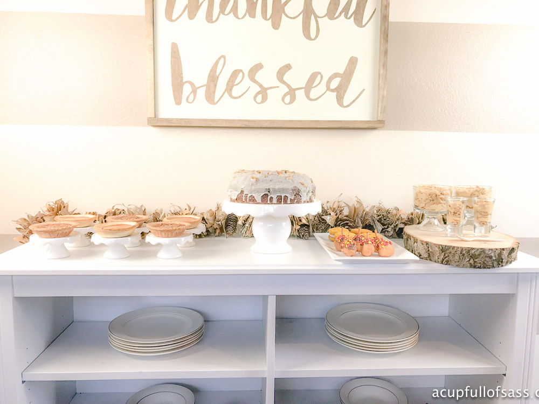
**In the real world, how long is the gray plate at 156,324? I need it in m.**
0.3

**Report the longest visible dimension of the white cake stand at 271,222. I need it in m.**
0.3

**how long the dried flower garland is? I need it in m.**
1.3

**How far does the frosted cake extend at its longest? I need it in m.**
0.2

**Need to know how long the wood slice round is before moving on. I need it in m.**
0.3

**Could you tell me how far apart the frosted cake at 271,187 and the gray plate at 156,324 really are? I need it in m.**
0.6

